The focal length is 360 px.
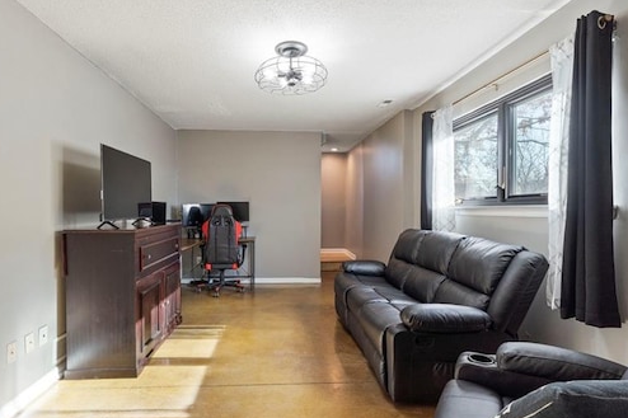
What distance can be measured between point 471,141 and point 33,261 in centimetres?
381

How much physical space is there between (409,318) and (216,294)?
131 inches

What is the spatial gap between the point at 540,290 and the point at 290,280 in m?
3.83

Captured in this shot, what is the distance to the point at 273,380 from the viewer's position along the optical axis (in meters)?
2.55

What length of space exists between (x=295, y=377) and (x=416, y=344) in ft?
3.01

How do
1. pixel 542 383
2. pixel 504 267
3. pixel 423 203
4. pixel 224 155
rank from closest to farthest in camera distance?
pixel 542 383 → pixel 504 267 → pixel 423 203 → pixel 224 155

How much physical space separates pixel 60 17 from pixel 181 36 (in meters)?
0.75

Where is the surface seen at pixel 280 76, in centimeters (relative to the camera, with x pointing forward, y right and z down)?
(293, -28, -108)

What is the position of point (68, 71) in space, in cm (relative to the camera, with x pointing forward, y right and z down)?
(260, -186, -104)

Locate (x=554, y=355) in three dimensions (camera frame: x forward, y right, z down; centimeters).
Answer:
(153, 97, 59)

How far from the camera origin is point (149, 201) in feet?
11.8

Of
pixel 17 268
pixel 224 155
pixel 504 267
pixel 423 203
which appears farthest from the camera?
pixel 224 155

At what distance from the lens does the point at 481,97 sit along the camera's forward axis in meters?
3.29

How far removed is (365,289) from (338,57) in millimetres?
2029

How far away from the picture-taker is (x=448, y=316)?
2207 mm

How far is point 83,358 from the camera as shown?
249 cm

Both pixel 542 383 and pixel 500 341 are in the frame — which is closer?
pixel 542 383

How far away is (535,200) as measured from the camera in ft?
8.83

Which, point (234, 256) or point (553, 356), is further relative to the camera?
point (234, 256)

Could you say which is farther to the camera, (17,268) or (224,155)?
(224,155)

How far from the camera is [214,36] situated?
100 inches

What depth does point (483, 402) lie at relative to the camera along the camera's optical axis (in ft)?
4.73

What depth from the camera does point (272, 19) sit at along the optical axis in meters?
2.34
